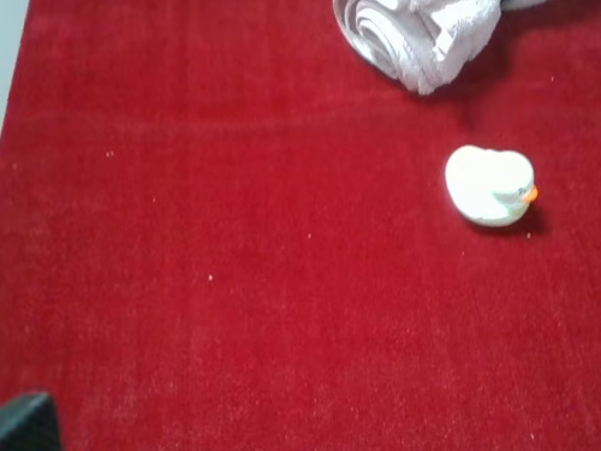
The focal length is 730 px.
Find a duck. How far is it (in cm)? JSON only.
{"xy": [491, 187], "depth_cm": 39.6}
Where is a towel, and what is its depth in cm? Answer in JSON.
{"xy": [428, 15], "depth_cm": 41.4}
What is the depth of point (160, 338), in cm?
38.8
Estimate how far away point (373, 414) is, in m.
0.368
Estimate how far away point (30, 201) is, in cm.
43.3
